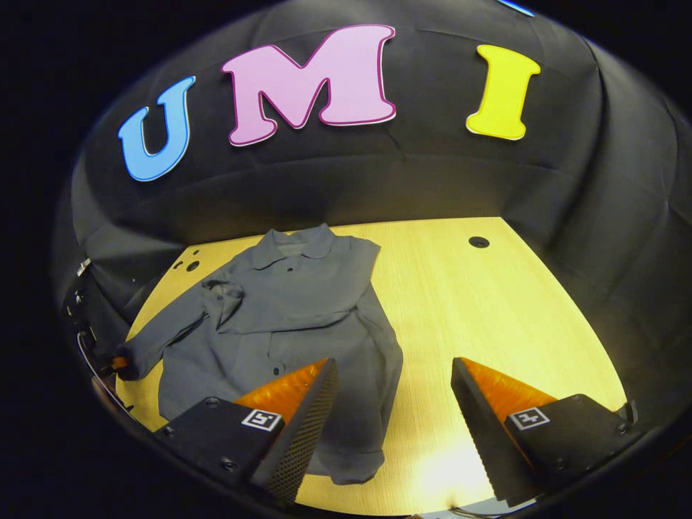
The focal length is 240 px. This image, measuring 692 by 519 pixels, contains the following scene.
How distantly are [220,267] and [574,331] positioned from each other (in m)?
0.845

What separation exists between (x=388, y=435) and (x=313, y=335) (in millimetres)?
219

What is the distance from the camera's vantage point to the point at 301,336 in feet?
1.224

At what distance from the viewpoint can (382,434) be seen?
213 millimetres

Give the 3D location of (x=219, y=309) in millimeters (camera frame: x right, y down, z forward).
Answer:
(-271, 113, 424)

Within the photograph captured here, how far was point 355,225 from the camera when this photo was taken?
2.193 feet

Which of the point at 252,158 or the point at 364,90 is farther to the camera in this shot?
the point at 252,158

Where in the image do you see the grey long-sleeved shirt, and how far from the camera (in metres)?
[288,317], 0.409 metres

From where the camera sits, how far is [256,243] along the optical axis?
2.243 feet

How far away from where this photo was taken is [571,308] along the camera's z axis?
281 millimetres

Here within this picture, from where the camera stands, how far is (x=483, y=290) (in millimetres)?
385

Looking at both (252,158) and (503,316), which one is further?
(252,158)

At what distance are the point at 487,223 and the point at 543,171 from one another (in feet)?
0.830

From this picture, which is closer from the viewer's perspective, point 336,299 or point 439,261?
point 336,299

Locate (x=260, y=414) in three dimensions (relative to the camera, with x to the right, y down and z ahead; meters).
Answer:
(-0.039, 0.070, 0.070)

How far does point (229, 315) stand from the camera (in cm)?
43.0

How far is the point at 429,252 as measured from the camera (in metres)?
0.514

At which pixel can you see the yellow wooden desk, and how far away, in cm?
(504,317), 32.1 cm

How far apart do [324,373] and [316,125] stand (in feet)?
1.590
